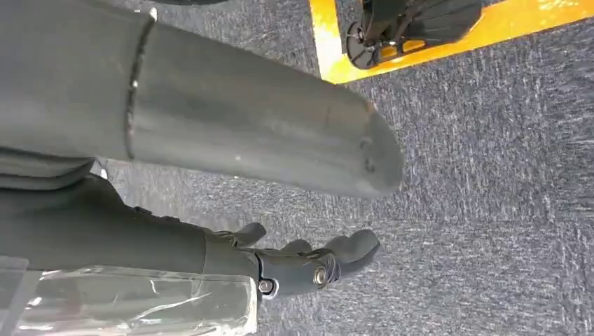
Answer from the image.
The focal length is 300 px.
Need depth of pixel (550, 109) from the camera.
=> It's 18.0 inches away.
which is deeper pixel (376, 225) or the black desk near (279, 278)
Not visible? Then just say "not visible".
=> not visible
